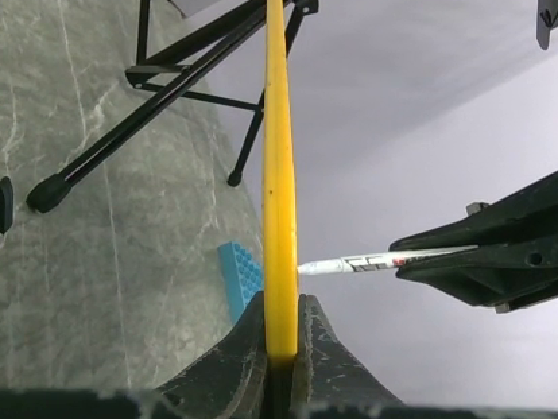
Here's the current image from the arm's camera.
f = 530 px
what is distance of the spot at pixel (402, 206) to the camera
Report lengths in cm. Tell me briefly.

From the viewpoint of this photo, the spot at pixel (402, 206) is 83cm away.

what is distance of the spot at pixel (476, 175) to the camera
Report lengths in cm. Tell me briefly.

From the viewpoint of this photo, the spot at pixel (476, 175) is 80cm away.

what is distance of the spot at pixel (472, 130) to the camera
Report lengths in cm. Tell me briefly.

From the viewpoint of this photo, the spot at pixel (472, 130) is 81cm away.

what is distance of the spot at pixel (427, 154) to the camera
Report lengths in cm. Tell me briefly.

From the viewpoint of this photo, the spot at pixel (427, 154) is 82cm away.

